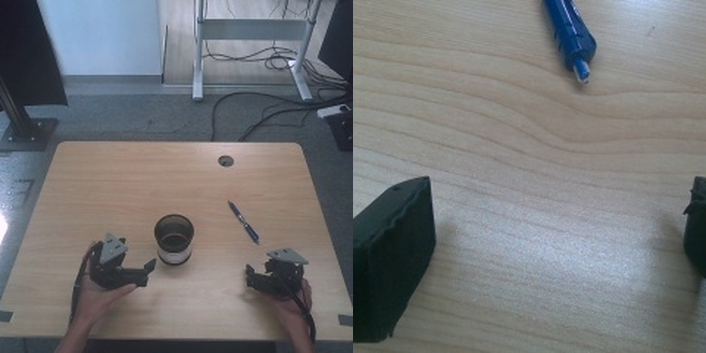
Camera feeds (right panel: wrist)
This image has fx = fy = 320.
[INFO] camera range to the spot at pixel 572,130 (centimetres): 12
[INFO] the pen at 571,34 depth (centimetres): 13
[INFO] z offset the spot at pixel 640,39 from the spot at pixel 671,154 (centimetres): 3
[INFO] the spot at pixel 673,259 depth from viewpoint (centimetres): 10
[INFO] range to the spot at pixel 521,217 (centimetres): 11
